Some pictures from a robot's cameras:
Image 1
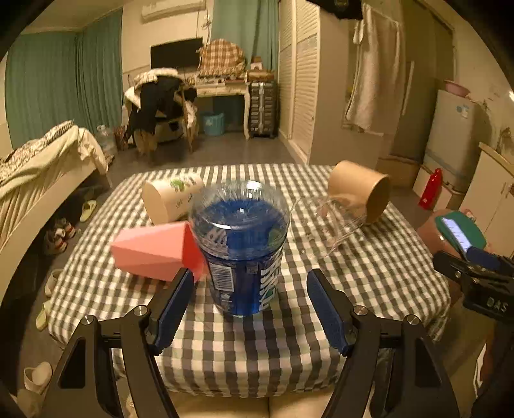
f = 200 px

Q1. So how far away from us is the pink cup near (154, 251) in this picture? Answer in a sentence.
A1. I'd estimate 0.168 m.

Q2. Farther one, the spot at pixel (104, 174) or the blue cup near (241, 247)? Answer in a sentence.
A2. The farther one is the spot at pixel (104, 174).

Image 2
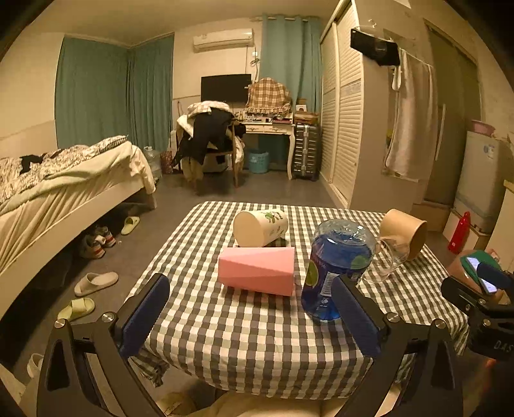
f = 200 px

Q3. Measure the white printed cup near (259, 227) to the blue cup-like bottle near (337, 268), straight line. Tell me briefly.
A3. Estimated: 0.151 m.

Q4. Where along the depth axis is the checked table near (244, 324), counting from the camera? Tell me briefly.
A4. 0.206 m from the camera.

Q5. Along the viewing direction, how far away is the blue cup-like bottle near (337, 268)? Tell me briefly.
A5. 0.172 m from the camera.

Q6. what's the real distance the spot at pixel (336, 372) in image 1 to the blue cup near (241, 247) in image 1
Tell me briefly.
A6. Straight line: 0.158 m.

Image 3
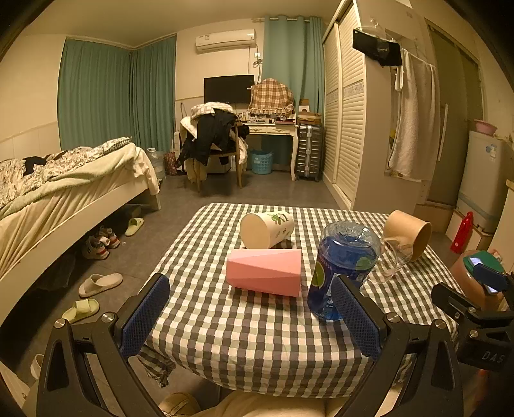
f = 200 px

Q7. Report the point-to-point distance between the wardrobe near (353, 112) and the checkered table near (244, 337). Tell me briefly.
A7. Straight line: 1.785 m.

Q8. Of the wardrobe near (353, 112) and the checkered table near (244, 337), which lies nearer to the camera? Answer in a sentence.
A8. It's the checkered table.

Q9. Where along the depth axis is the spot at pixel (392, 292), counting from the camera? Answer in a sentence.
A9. I'd say 0.235 m.

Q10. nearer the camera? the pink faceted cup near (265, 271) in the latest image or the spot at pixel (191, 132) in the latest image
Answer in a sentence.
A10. I'd say the pink faceted cup near (265, 271) in the latest image.

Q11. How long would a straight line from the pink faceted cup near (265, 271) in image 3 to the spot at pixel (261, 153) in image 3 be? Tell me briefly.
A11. Just about 2.537 m.

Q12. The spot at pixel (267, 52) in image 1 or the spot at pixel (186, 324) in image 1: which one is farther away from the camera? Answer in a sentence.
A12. The spot at pixel (267, 52) in image 1, it's more distant.

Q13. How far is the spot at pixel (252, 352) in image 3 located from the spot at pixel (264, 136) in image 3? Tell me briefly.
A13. Approximately 2.741 m.

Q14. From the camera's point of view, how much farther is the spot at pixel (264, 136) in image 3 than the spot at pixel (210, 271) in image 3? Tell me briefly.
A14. Roughly 2.292 m.

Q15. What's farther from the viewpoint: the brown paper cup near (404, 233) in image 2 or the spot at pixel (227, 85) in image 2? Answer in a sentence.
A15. The farther one is the spot at pixel (227, 85) in image 2.

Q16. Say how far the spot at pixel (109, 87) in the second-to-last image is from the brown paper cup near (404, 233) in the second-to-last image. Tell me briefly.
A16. Straight line: 3.755 m.

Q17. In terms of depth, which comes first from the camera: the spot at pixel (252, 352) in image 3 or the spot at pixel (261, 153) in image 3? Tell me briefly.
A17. The spot at pixel (252, 352) in image 3.

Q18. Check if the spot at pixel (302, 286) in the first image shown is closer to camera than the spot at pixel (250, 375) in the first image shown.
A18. No

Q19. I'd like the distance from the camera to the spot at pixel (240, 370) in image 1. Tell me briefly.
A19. 0.131 m or so.

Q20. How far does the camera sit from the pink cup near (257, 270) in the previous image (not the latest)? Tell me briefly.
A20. Approximately 0.229 m.

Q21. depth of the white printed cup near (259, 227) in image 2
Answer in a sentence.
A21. It's about 0.302 m away.

